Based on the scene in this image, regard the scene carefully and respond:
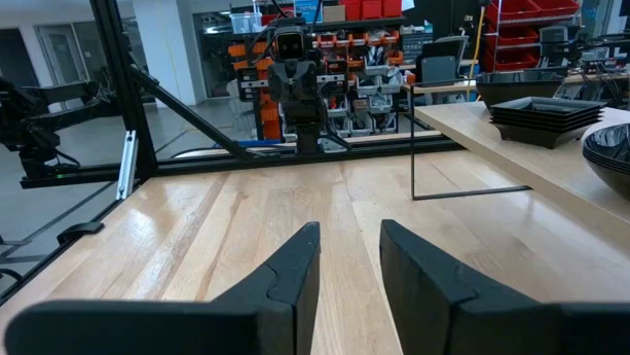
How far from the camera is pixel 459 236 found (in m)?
0.458

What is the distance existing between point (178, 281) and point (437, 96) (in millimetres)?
2343

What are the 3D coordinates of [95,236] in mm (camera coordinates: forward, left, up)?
(535, 353, -94)

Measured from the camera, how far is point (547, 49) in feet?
11.041

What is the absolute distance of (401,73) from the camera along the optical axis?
2382mm

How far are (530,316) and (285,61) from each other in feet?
1.804

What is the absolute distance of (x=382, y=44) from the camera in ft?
7.088

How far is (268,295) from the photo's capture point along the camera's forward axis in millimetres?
62

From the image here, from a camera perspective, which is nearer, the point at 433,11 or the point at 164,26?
the point at 433,11

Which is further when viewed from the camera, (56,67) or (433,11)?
(56,67)

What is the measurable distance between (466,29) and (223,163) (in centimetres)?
338.4

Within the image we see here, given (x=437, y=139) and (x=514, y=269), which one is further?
(x=437, y=139)

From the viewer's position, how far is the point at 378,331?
31.7 centimetres

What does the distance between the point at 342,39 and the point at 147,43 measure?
3074mm

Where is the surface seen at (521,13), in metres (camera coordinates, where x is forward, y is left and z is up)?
(3.414, -2.108, 1.669)

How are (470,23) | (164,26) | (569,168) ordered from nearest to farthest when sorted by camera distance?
(569,168) → (470,23) → (164,26)

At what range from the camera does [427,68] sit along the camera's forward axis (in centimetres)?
232.3

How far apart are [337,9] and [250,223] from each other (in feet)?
6.317

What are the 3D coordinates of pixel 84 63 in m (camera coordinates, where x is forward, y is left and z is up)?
(4.433, 3.067, 1.519)

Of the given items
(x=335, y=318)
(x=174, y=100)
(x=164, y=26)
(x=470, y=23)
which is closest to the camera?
(x=335, y=318)

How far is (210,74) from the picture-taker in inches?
174.34

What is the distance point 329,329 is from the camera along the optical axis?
0.324 meters

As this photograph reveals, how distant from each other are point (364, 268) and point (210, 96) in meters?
4.544
